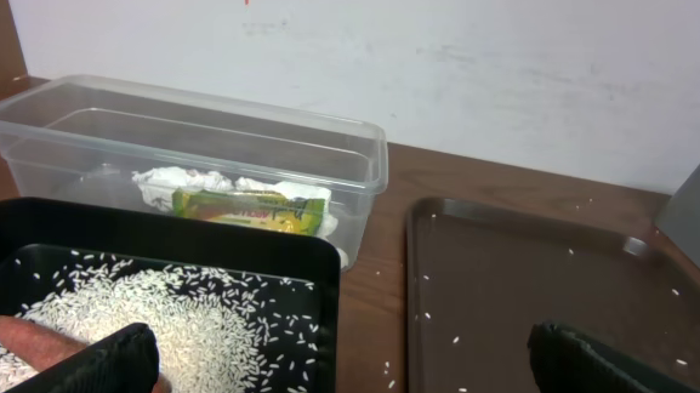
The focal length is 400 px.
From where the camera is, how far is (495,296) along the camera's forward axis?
1.173ft

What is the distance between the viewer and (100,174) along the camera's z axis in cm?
30.1

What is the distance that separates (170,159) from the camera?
28.6 cm

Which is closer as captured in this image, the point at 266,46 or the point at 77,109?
the point at 77,109

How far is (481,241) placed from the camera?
0.428m

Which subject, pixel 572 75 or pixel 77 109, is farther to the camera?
pixel 572 75

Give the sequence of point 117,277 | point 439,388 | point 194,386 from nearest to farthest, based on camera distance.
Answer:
point 194,386, point 439,388, point 117,277

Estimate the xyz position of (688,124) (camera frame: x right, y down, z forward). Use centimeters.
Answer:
(48.5, -10.3, 57.1)

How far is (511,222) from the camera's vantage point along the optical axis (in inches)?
18.52

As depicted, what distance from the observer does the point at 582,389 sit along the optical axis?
0.253 ft

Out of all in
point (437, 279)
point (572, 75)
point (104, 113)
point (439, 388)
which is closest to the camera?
point (439, 388)

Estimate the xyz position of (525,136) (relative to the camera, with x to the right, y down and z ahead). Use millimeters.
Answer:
(265, -90, 600)

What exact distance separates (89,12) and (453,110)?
1.803 feet

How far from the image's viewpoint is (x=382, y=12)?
532mm

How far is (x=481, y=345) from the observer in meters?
0.307

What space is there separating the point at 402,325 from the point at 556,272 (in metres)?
0.194

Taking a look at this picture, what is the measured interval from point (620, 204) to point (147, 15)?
732mm

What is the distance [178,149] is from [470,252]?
1.073 ft

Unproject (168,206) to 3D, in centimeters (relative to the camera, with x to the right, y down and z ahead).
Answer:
(-14.9, 0.8, 31.8)

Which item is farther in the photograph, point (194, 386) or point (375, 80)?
point (375, 80)

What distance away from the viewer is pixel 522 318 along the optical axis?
1.113ft

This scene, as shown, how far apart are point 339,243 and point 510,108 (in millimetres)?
387

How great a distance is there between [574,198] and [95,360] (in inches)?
24.09
